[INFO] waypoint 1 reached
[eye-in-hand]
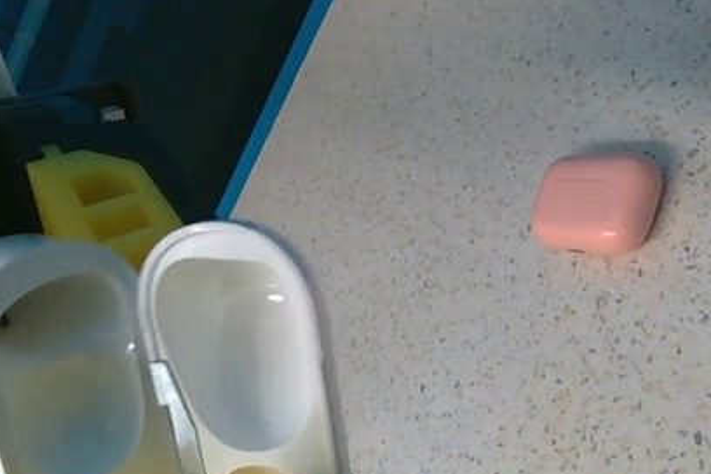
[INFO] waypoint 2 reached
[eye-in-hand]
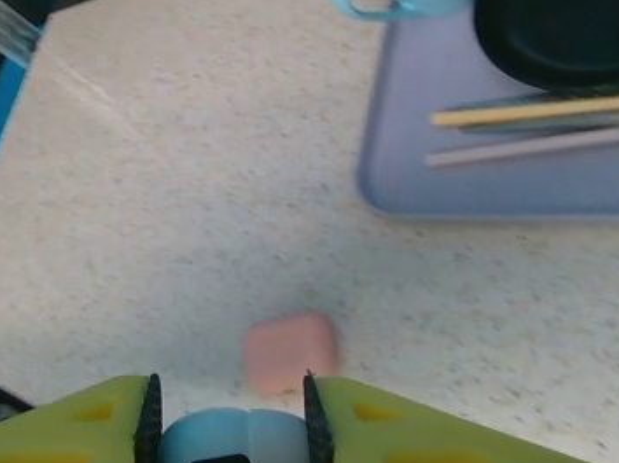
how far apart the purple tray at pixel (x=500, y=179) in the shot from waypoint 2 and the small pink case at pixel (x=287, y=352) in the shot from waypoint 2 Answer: 15.8 centimeters
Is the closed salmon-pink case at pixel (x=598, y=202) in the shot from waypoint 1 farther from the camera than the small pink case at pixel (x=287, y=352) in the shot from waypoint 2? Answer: no
